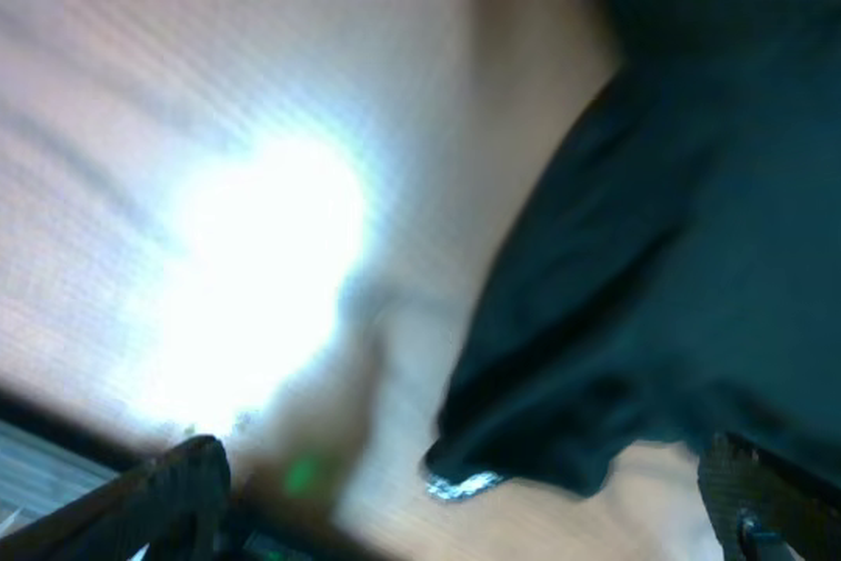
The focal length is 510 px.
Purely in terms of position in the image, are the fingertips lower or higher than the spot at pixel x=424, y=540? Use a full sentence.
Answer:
In the image, the fingertips appear higher than the spot at pixel x=424, y=540.
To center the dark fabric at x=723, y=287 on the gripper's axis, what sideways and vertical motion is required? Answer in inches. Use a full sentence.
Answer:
To center the dark fabric at x=723, y=287 on the tool axis, the gripper moves 5.5in to the right and 2.0in down.
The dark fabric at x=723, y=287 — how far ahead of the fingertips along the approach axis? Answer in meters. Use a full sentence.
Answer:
The forward offset of the dark fabric at x=723, y=287 from the gripper's fingertips along the approach axis is 0.175m.
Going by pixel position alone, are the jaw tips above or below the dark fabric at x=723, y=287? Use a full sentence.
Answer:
In the image, the jaw tips are below the dark fabric at x=723, y=287.
